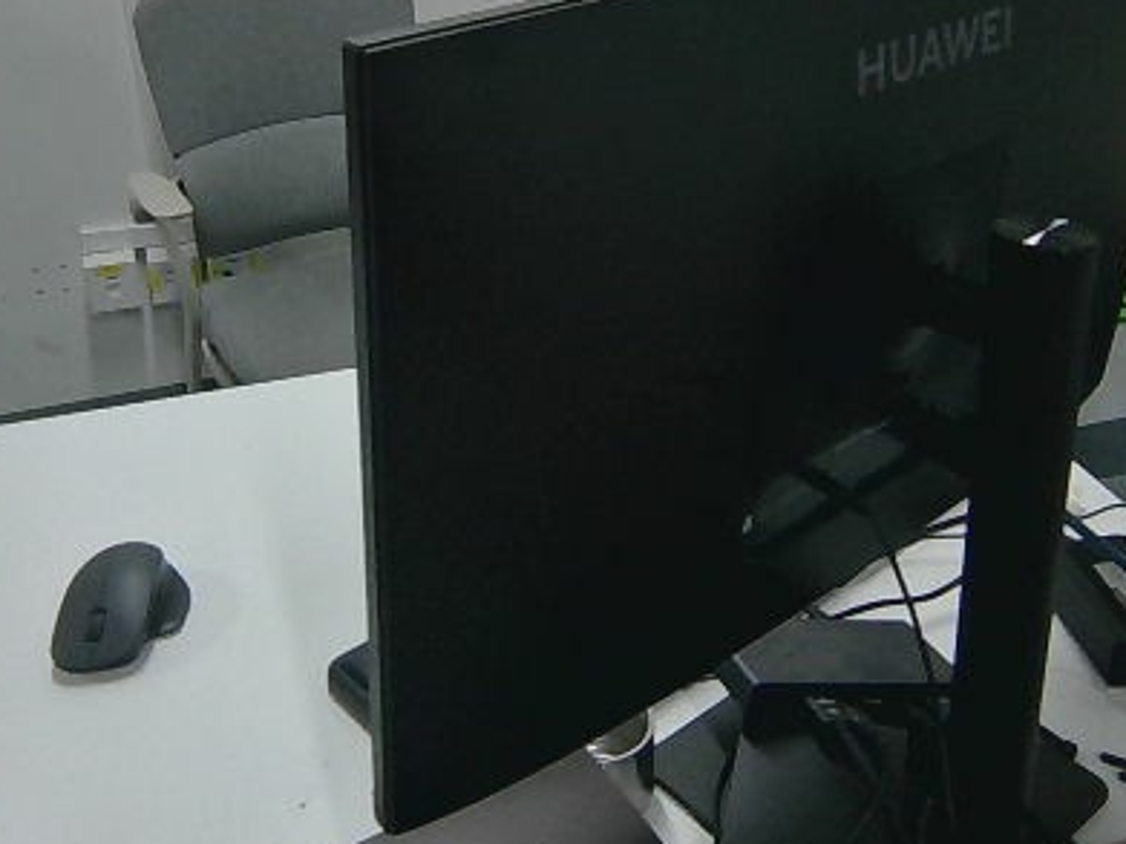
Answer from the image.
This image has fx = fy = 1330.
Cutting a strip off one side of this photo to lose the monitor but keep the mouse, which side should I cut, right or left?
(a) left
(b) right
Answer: b
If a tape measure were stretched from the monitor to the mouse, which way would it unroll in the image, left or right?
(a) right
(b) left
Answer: b
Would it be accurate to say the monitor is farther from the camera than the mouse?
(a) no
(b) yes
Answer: a
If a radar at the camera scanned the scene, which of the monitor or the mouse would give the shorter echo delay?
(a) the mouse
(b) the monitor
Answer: b
